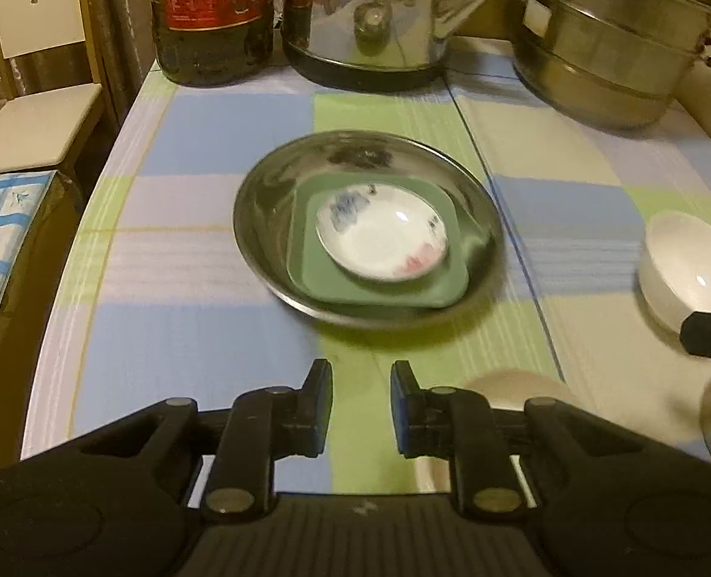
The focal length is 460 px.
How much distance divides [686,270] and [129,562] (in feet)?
1.459

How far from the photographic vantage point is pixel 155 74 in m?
0.514

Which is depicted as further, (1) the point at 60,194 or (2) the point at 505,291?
(1) the point at 60,194

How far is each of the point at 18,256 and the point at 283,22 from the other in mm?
632

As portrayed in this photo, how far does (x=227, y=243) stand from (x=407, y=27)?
325 mm

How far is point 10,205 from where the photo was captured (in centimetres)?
72.2

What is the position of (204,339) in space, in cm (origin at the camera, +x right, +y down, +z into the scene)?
(-10.7, 3.7, 31.0)

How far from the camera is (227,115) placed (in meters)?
0.466

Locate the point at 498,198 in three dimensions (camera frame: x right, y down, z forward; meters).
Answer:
(0.140, -0.086, 0.422)

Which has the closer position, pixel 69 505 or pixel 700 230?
pixel 69 505

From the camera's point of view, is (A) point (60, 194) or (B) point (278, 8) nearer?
(B) point (278, 8)

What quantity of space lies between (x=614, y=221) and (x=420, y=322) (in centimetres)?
26.7

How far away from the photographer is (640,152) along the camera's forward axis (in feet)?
1.620

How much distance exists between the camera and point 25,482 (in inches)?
2.17

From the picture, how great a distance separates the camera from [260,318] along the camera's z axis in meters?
0.324

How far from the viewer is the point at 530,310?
0.347 m

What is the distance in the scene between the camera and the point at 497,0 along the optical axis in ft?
1.925
